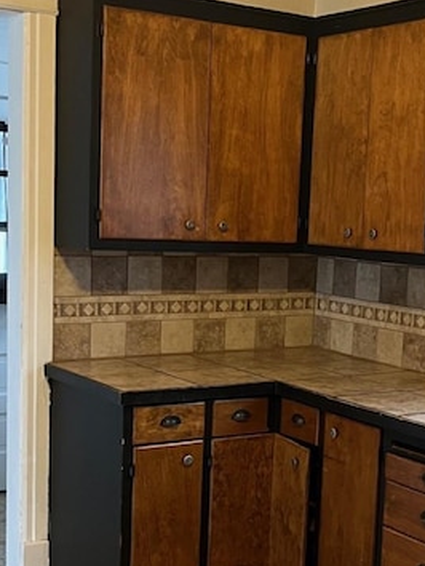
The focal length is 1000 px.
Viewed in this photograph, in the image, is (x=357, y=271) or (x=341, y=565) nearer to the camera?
(x=341, y=565)

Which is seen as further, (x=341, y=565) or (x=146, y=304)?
(x=146, y=304)

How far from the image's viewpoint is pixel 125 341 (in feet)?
12.6

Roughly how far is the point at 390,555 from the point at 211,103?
1.70 meters

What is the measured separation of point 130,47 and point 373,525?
1.79 m

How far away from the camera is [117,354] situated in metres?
3.83

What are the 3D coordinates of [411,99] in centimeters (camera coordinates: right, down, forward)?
(67, -61, 338)

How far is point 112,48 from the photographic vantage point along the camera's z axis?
136 inches

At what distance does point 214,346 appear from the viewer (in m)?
4.05

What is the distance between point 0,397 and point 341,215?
219 centimetres

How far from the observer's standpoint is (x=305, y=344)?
14.2ft

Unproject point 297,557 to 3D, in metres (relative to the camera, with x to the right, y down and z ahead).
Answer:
(0.29, 0.95, 3.38)

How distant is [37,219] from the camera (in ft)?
12.0

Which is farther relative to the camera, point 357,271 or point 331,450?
point 357,271

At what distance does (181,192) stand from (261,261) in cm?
69

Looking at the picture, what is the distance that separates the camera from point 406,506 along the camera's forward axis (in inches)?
116

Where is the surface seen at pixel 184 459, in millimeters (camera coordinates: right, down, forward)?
(-93, 593, 3312)

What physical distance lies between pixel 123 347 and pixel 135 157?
0.77 metres

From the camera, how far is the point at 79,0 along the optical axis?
351 cm

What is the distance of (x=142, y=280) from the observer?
12.7 ft

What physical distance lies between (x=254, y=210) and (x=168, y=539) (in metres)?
1.26
